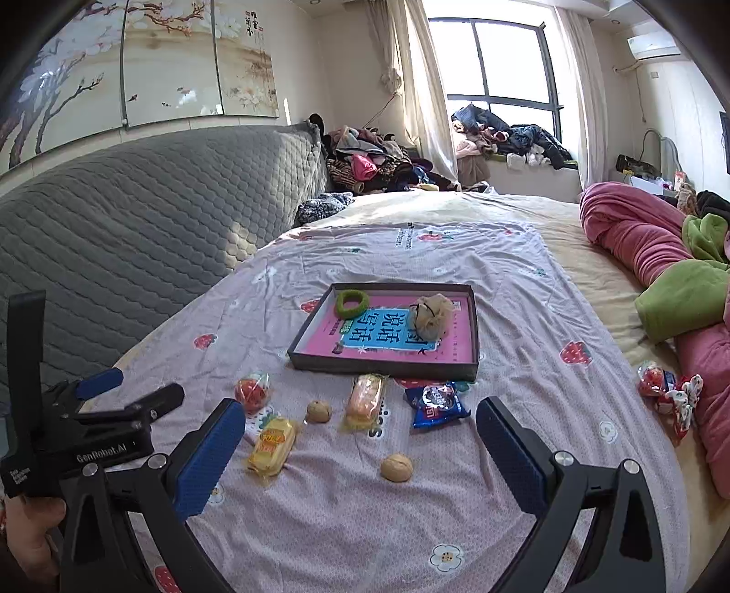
Let me check the distance from point (291, 226) to point (216, 202).
Options: 0.73 m | 0.48 m
Answer: 0.48 m
Let me check the distance from point (552, 247) to point (548, 168).
Options: 7.25 m | 4.04 m | 2.25 m
Answer: 2.25 m
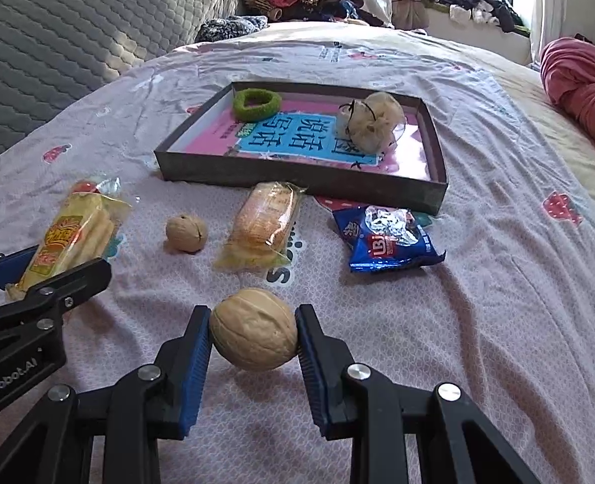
Let me check the distance from point (79, 129) to point (227, 300).
Options: 0.33 m | 0.84 m | 0.20 m | 0.52 m
Answer: 0.52 m
Let me check the distance from point (360, 390) to point (8, 132).
Options: 1.48 m | 0.22 m | 0.78 m | 0.42 m
Answer: 0.78 m
